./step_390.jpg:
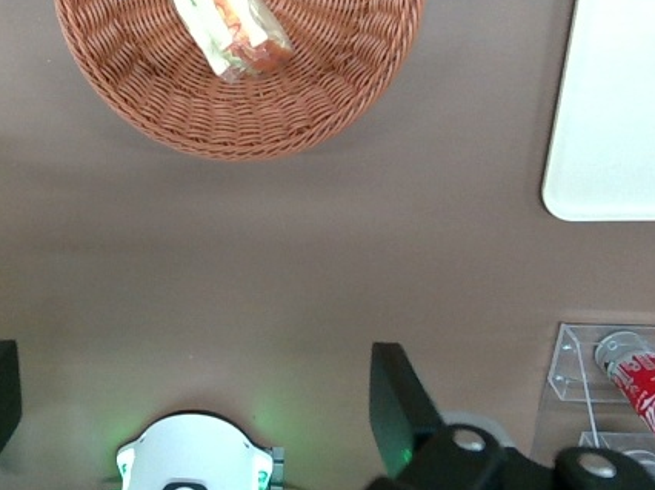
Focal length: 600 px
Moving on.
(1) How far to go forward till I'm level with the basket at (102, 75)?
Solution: 35.6 centimetres.
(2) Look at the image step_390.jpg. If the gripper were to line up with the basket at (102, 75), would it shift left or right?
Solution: Left.
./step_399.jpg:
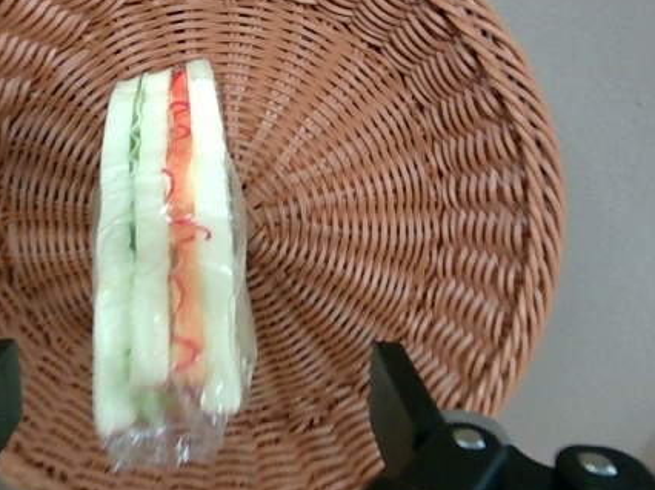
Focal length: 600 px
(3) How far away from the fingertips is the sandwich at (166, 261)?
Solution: 4.7 centimetres.
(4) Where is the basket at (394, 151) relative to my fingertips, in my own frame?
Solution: Right: 8.6 centimetres; up: 3.5 centimetres; forward: 13.4 centimetres.
